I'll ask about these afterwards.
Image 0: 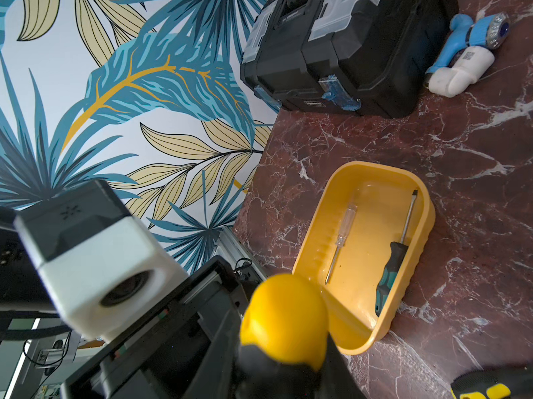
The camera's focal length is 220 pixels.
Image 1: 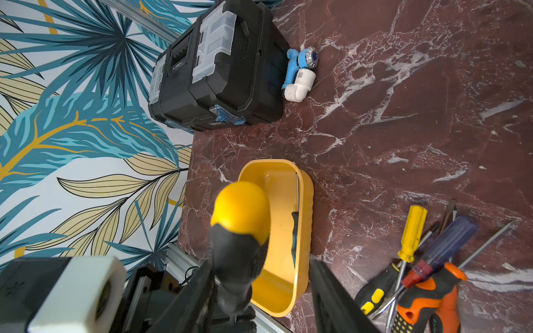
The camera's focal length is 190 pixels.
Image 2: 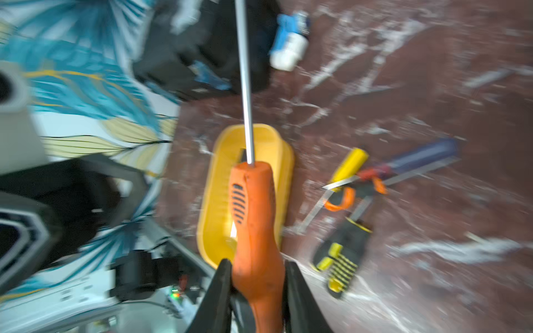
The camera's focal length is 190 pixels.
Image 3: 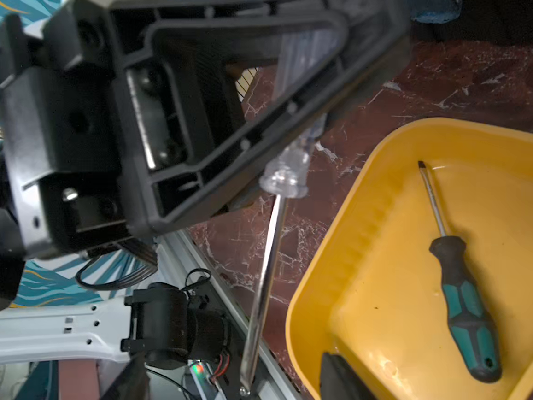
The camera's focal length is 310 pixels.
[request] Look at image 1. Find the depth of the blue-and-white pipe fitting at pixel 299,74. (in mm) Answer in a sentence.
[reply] It's 381 millimetres away.
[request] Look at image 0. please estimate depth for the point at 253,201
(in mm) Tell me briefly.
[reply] 704 millimetres or so.
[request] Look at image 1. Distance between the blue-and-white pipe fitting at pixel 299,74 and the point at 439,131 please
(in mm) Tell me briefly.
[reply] Estimated: 245 millimetres.
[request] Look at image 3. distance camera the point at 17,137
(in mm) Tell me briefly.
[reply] 77 millimetres, roughly.
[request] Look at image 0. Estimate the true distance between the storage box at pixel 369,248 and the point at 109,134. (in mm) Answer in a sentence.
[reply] That's roughly 646 millimetres.
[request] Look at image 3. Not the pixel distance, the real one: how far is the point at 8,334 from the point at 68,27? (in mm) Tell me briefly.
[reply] About 369 millimetres.
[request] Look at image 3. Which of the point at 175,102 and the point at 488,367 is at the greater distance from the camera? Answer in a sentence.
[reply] It would be the point at 488,367.
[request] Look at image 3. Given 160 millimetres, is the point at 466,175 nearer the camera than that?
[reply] No
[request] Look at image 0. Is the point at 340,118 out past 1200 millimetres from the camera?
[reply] No
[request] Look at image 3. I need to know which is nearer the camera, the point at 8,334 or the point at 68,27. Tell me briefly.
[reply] The point at 68,27, it seems.
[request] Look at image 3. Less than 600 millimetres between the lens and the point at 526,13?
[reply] Yes
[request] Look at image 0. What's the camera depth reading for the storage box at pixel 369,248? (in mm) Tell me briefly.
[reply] Close to 362 millimetres.
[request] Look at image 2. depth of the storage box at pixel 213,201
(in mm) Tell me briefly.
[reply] 395 millimetres, roughly.
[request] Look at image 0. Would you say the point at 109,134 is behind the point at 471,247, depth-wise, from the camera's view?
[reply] Yes
